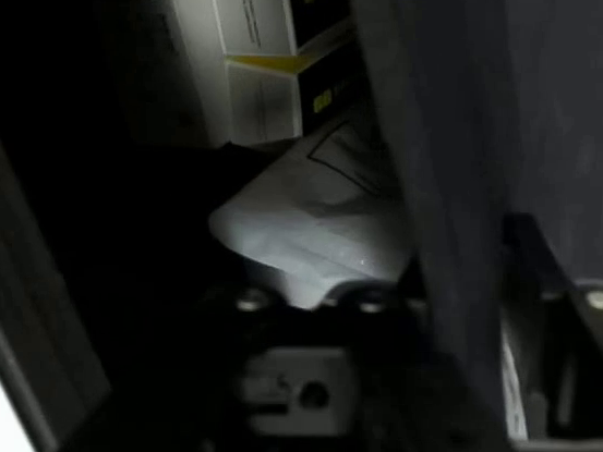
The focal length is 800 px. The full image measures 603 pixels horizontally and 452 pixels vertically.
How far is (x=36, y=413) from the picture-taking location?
0.152 meters

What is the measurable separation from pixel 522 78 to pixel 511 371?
0.351ft

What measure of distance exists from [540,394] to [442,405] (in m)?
0.049

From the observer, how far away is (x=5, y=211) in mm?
144

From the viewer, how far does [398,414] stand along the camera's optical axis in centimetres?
9.8

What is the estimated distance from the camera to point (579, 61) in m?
0.228

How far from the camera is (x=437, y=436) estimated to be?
0.091 meters

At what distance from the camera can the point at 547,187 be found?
207 mm

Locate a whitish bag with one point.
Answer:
[312,224]

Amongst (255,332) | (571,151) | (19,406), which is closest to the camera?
(255,332)

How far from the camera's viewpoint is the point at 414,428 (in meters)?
0.093

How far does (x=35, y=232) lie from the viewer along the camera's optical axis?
0.149 metres

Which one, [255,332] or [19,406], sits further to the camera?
[19,406]

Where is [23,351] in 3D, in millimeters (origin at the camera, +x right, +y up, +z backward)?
(-50, -22, -148)

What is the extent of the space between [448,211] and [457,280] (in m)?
0.013

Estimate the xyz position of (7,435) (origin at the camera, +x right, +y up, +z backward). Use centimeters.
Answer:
(-5.6, -4.0, -15.8)
